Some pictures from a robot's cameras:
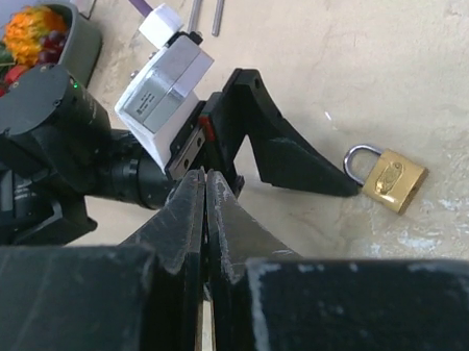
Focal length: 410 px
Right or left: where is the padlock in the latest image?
Right.

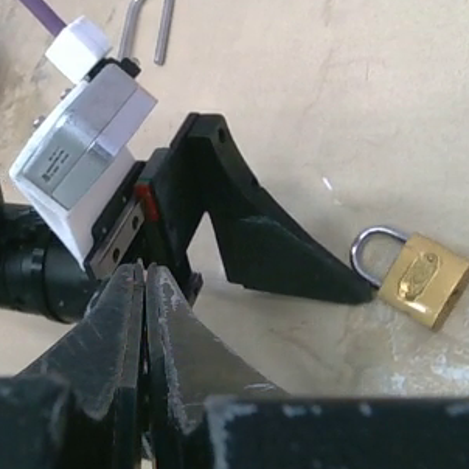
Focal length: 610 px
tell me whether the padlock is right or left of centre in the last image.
Right.

